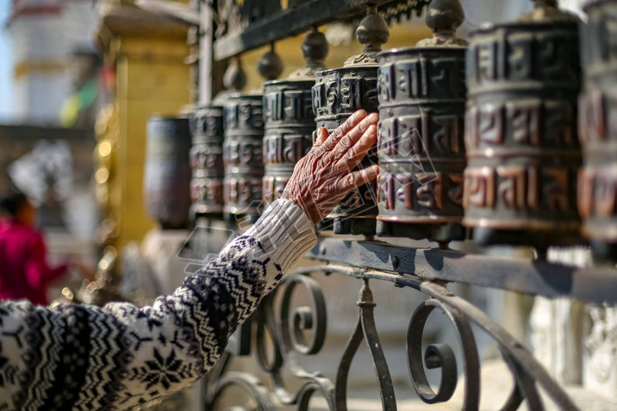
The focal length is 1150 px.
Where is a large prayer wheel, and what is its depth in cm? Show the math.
Position in the image: (346, 102)
Edge pixels: (350, 233), (369, 6)
Apparent size = √((369 - 350)² + (233 - 6)²) = 228 px
Real size ≈ 31.3 cm
Depth = focal length · real size / apparent size = 1150 · 31.3 / 228 = 157.9 cm
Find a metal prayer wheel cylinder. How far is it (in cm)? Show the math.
Position in the image: (523, 133)
Edge pixels: (520, 243), (539, 2)
Apparent size = √((539 - 520)² + (243 - 2)²) = 242 px
Real size ≈ 26.0 cm
Depth = focal length · real size / apparent size = 1150 · 26.0 / 242 = 123.6 cm
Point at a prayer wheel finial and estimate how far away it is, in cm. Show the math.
Position in the image: (370, 38)
Edge pixels: (362, 65), (377, 7)
Apparent size = √((377 - 362)² + (65 - 7)²) = 60 px
Real size ≈ 8.2 cm
Depth = focal length · real size / apparent size = 1150 · 8.2 / 60 = 157.2 cm
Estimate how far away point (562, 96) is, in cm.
122.3
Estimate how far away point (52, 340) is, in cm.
141.9
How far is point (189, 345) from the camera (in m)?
1.47
